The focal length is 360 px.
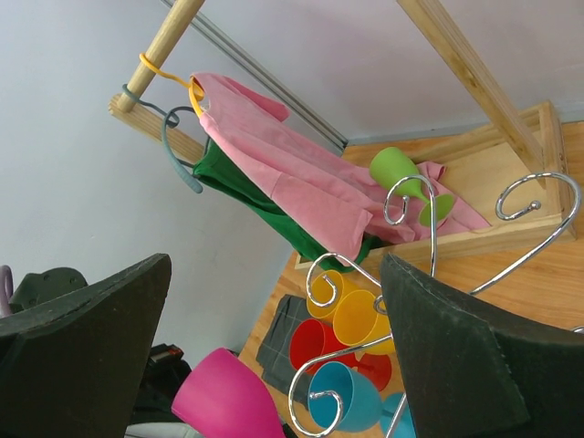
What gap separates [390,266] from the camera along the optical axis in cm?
13.9

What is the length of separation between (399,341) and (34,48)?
36.99 inches

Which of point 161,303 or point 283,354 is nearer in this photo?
point 161,303

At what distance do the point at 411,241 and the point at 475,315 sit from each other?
2.034 ft

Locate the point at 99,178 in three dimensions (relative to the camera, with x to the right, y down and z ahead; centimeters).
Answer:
(-44.9, -9.0, 83.1)

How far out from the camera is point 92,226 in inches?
32.82

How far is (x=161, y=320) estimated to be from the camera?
935 millimetres

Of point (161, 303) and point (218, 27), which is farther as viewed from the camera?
point (218, 27)

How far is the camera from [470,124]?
2.520ft

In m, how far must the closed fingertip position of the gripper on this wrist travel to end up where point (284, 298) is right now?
0.778

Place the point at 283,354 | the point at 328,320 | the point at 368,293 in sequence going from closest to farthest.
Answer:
1. the point at 368,293
2. the point at 328,320
3. the point at 283,354

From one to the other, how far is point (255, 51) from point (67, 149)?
0.518 meters

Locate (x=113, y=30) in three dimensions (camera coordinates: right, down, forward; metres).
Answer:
(-0.408, -0.432, 0.815)

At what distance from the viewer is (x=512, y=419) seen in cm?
6.6

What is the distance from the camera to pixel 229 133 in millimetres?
514

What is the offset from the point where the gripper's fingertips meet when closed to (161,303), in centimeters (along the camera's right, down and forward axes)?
(-4.4, 1.5, -0.9)

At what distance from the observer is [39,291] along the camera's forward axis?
0.353 metres

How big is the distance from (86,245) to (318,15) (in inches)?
28.46

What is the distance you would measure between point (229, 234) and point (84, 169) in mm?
395

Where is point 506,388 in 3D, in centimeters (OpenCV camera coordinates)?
(4.0, 3.2, 6.4)

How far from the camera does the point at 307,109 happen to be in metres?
1.065

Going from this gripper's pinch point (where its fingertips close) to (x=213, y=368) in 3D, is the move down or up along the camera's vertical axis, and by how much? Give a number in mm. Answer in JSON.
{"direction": "down", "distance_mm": 141}

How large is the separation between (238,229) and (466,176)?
0.605 metres

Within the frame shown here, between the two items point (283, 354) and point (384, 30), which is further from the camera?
point (283, 354)

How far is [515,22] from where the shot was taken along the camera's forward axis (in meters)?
0.517

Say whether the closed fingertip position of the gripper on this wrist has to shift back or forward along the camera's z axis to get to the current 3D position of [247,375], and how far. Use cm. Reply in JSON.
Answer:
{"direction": "forward", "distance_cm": 23.3}

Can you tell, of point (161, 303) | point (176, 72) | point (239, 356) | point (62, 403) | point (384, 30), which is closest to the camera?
point (62, 403)
